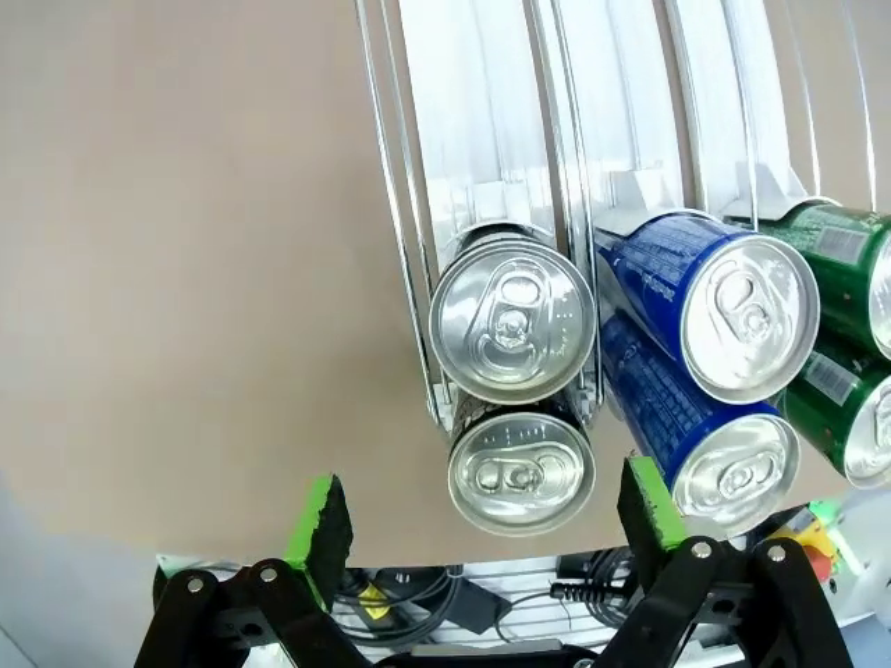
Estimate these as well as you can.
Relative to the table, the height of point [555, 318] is 124 mm.
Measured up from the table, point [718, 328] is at 139 mm.
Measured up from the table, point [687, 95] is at 0 mm.
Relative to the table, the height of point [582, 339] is 124 mm.
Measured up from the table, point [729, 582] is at 207 mm.
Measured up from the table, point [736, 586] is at 208 mm.
